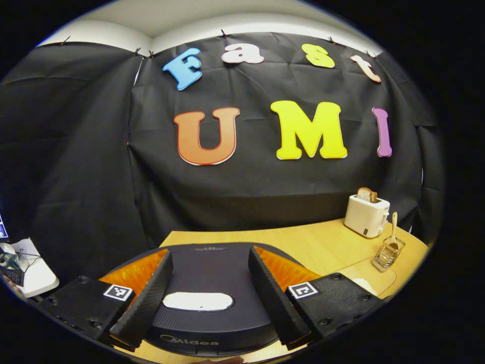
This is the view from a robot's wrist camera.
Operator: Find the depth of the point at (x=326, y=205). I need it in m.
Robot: About 0.68m.
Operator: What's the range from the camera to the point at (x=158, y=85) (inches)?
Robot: It's about 26in away.
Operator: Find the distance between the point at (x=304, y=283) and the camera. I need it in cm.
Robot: It's 7cm away.
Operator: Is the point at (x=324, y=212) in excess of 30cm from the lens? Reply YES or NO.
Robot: YES
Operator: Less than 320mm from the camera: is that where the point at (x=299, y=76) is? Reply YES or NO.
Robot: NO
